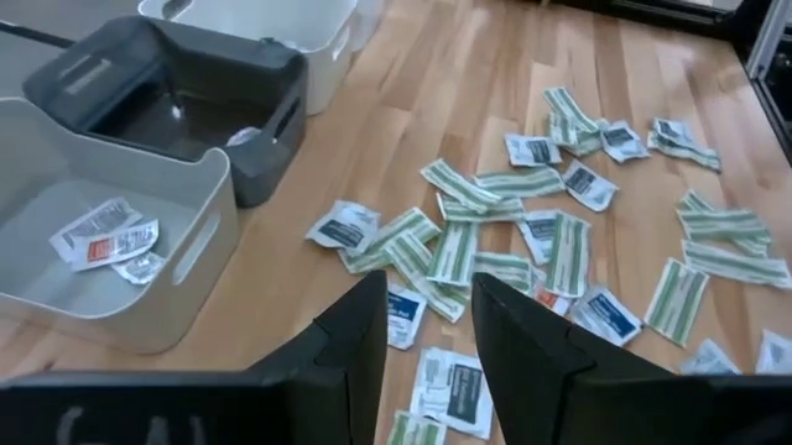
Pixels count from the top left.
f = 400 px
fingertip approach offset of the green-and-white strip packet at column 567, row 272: 21.5 centimetres.
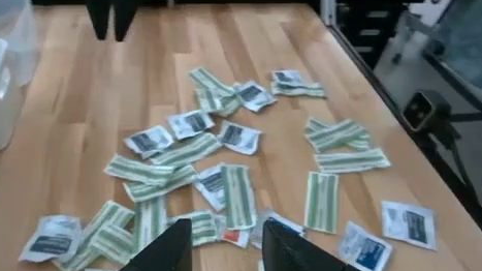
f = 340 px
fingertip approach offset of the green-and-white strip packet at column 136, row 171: 27.9 centimetres.
